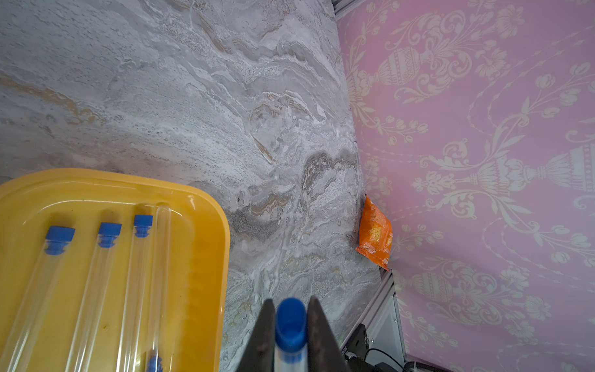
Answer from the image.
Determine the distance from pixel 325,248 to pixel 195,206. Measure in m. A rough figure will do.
0.29 metres

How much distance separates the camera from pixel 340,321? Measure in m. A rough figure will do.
0.47 metres

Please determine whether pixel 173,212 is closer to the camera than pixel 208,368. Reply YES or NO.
NO

